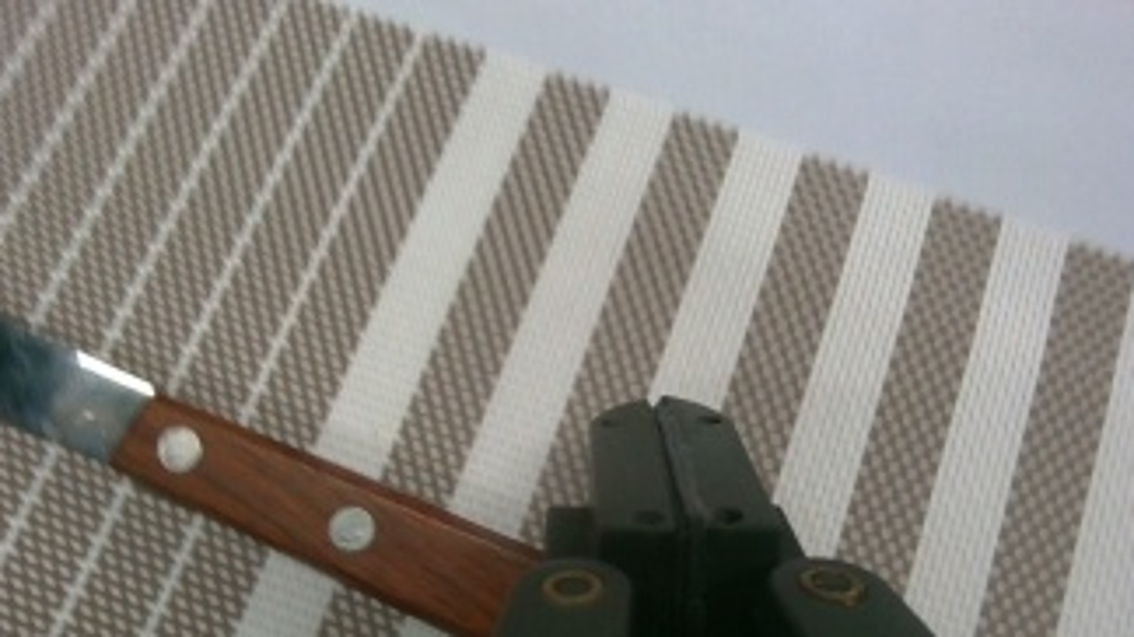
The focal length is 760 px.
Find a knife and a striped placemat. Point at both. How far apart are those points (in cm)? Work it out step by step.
Knife: pixel (407, 551), depth ~ 10.2 cm
Striped placemat: pixel (411, 246), depth ~ 12.2 cm
Offset in the image plane ~ 4.6 cm
Depth offset = 12.2 - 10.2 = 2.0 cm
Distance = sqrt(offset in the image plane**2 + depth offset**2) = sqrt(4.6**2 + 2.0**2) = 5.0 cm
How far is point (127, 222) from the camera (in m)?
0.123
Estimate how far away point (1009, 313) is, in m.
0.121
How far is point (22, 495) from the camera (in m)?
0.113
